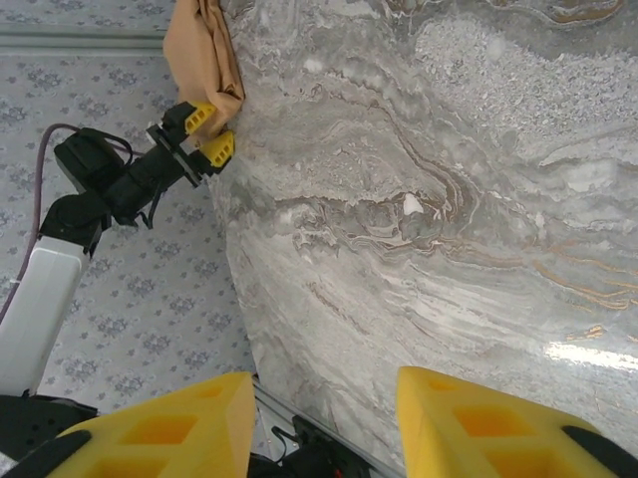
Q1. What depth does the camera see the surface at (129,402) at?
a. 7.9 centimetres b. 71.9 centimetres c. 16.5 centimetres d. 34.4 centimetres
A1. b

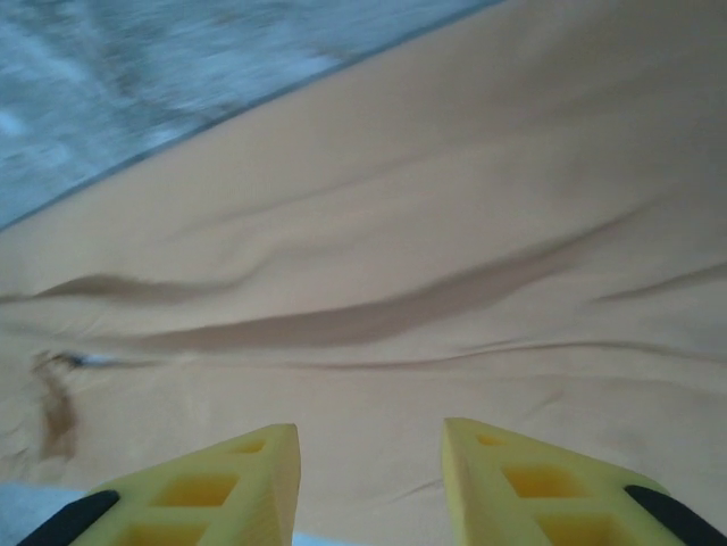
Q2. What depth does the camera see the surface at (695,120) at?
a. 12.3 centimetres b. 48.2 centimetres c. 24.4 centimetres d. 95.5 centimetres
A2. a

